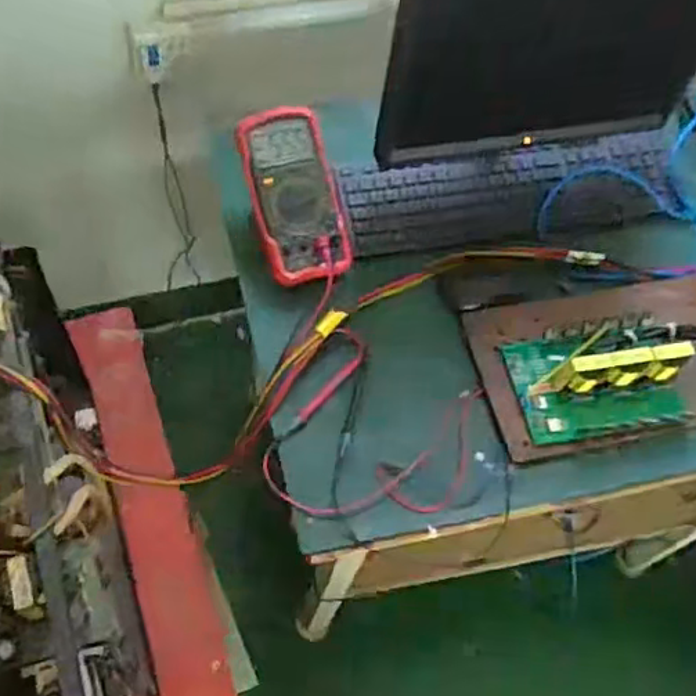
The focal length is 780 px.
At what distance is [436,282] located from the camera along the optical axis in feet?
3.056

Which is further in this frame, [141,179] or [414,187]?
[141,179]

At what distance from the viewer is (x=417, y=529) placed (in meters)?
0.793

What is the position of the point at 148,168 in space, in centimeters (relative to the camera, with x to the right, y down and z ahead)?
(-44.5, -39.9, 172.9)

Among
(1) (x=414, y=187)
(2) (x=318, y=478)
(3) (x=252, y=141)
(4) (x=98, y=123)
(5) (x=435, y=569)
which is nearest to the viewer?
(2) (x=318, y=478)

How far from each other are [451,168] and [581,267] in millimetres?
201

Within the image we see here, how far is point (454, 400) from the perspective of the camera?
34.37 inches

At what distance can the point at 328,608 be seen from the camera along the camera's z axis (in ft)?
4.394

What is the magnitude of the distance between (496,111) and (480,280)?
21.2 cm

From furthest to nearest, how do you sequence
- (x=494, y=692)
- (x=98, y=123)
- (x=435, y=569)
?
1. (x=98, y=123)
2. (x=494, y=692)
3. (x=435, y=569)

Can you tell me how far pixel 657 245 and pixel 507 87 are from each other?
28.3 cm

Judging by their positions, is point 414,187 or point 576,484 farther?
point 414,187

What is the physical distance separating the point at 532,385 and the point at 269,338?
29.8 centimetres

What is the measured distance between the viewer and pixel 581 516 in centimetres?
127.6

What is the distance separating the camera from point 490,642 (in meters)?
1.472

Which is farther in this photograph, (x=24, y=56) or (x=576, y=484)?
(x=24, y=56)

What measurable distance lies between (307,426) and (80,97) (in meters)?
1.113

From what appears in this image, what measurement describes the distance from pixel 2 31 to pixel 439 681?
1511mm

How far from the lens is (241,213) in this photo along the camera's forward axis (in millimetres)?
927

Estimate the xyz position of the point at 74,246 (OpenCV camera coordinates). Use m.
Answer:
(-0.621, -0.228, 1.733)

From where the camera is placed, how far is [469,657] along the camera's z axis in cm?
146.6

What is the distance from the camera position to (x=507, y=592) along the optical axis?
58.30 inches

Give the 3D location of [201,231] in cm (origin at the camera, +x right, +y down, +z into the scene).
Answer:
(-30.8, -24.1, 162.5)
